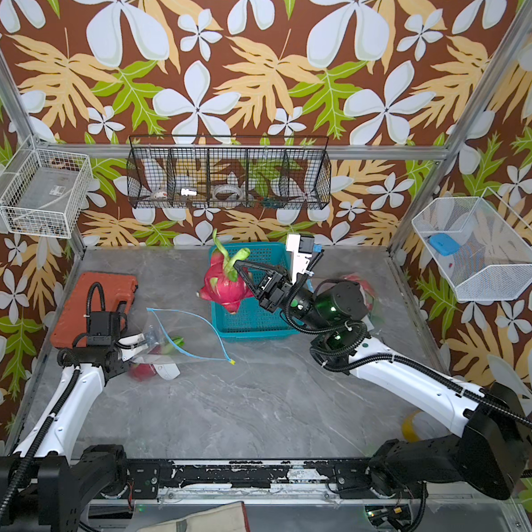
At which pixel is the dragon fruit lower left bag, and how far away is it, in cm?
(144, 371), 82.5 cm
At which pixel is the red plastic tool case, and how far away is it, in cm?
(116, 290), 103.5 cm
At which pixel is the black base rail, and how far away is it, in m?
(151, 478), 0.756 m
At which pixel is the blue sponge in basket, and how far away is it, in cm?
(442, 242), 87.5 cm
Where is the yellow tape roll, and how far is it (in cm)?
(410, 432), 78.5 cm
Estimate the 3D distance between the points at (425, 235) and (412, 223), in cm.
4.6
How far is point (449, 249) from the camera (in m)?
0.864
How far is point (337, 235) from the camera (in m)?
1.220
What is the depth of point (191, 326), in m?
1.023
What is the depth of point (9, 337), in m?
0.855
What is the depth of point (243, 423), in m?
0.845
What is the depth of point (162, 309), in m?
1.058
